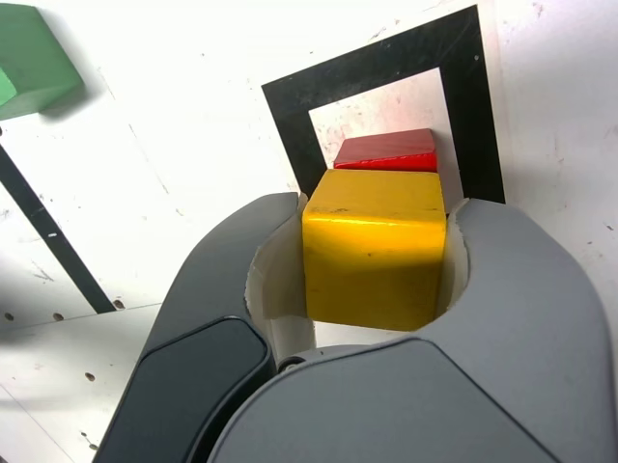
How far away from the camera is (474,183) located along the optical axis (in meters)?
0.18

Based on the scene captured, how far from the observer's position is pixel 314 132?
18.6cm

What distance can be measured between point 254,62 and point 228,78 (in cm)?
1.6

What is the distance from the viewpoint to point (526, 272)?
7.4cm

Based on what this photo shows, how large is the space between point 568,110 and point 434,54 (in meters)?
0.06

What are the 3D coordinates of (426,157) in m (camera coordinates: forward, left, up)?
(0.142, -0.045, 0.028)

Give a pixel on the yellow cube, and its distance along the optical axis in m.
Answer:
(375, 245), 0.107 m

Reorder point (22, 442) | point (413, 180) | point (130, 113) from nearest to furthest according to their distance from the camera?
point (413, 180) → point (130, 113) → point (22, 442)

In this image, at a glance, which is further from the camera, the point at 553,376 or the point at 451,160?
the point at 451,160

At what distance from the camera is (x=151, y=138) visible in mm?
206

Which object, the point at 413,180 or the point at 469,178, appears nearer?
the point at 413,180

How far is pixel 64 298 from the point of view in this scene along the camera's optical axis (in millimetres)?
285

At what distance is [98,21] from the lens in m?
0.18

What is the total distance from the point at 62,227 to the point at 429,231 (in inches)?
9.70

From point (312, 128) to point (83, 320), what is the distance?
0.786 feet

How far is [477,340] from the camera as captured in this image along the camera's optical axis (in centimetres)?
6.1

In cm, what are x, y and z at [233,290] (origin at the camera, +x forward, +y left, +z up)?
(8.1, 1.6, -1.3)

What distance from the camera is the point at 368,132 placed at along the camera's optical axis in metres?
0.18
